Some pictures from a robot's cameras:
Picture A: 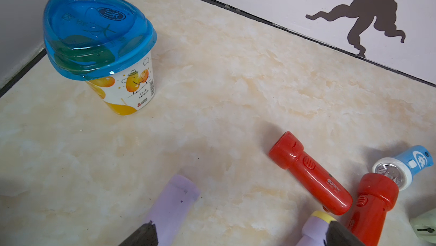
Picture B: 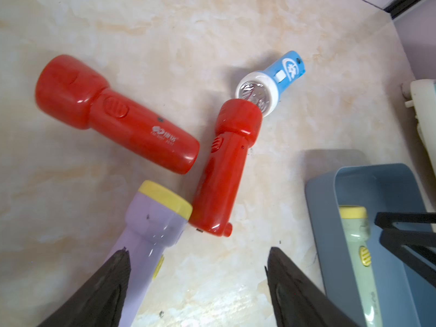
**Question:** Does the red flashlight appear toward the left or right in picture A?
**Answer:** right

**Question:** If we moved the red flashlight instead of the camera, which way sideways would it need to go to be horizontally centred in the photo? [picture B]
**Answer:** right

